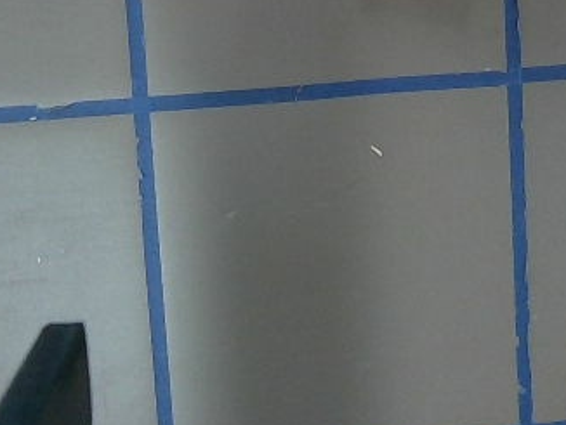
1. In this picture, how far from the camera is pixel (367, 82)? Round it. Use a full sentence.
Pixel (367, 82) is at a depth of 51 cm.
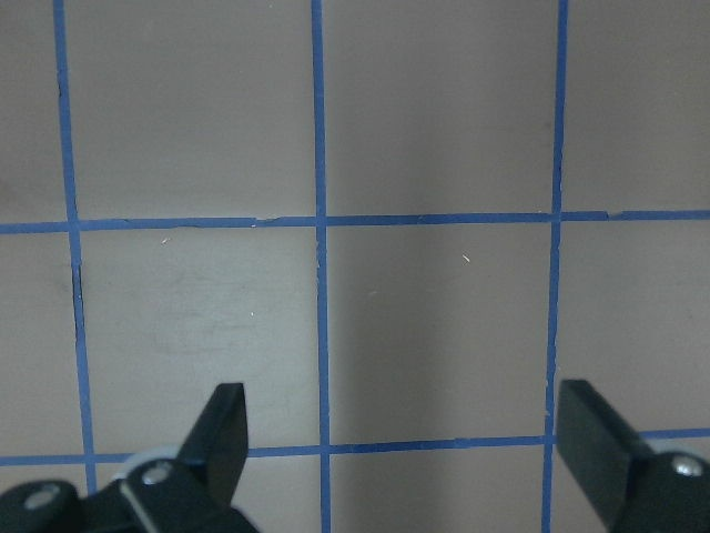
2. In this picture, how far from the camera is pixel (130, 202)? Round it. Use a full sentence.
Pixel (130, 202) is at a depth of 50 cm.
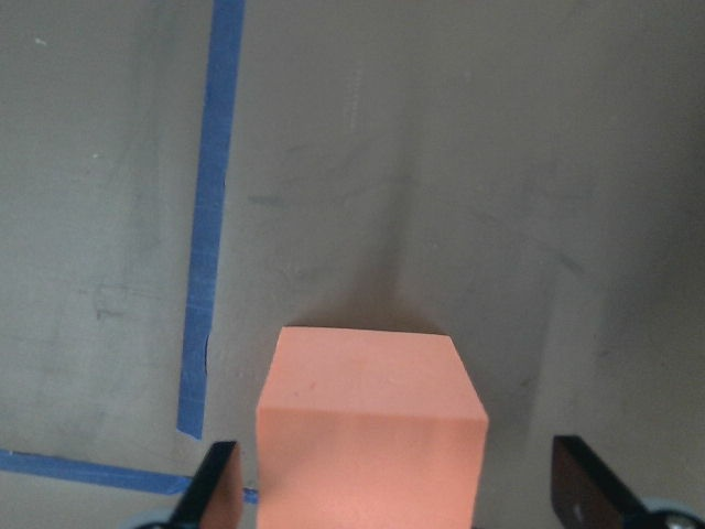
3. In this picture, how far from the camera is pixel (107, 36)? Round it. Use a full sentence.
Pixel (107, 36) is at a depth of 17 cm.
